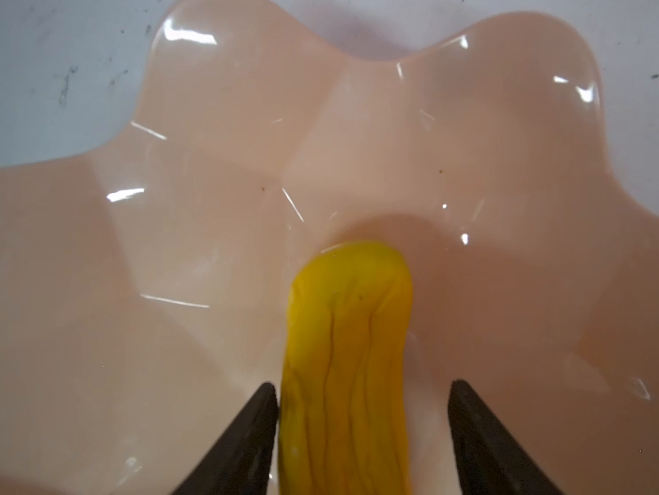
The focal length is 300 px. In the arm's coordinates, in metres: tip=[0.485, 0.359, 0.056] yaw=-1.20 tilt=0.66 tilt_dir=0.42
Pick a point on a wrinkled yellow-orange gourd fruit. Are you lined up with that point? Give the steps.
Wrinkled yellow-orange gourd fruit: at (350, 322)
Going straight down, the gripper lands at: (355, 398)
Error right in the image: about -0.001 m
Error up in the image: about 0.023 m
Image right, in the arm's axes = (cos(yaw), sin(yaw)) = (cos(-1.20), sin(-1.20)) = (0.362, -0.932)
Image up, in the arm's axes = (-sin(yaw), cos(yaw)) = (0.932, 0.362)
Move = error right * image right + error up * image up = -0.001 * (0.362, -0.932) + 0.023 * (0.932, 0.362) = (0.021, 0.009) m
Target = tip + move = (0.485, 0.359) + (0.021, 0.009) = (0.506, 0.368) m
Distance to move = sqrt(0.021^2 + 0.009^2) = 0.023 m
Lined up (within 0.02 m)? 0.023 >= 0.02, so no
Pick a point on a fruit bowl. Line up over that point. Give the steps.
Fruit bowl: at (226, 123)
Going straight down, the gripper lands at: (355, 398)
Error right in the image: about -0.042 m
Error up in the image: about 0.084 m
Image right, in the arm's axes = (cos(yaw), sin(yaw)) = (cos(-1.20), sin(-1.20)) = (0.362, -0.932)
Image up, in the arm's axes = (-sin(yaw), cos(yaw)) = (0.932, 0.362)
Move = error right * image right + error up * image up = -0.042 * (0.362, -0.932) + 0.084 * (0.932, 0.362) = (0.063, 0.070) m
Target = tip + move = (0.485, 0.359) + (0.063, 0.070) = (0.548, 0.429) m
Distance to move = sqrt(0.063^2 + 0.070^2) = 0.094 m
Already lined up (within 0.02 m)? 0.094 >= 0.02, so no
